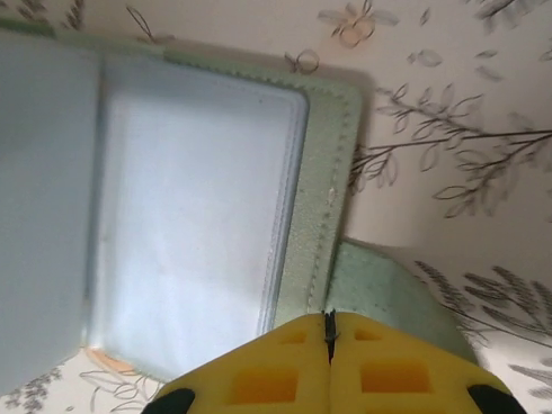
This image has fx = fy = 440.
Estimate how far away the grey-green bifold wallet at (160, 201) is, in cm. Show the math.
Physical size ≈ 10.3 cm
Edge pixels: (160, 47), (160, 378)
Size in pixels = 378 - 47 = 331 px
Distance from the camera = focal length × physical size / size in pixels = 440 × 10.3 / 331 = 13.7 cm
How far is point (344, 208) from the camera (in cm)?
11.7
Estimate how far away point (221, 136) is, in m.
0.119
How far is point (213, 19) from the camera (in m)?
0.120
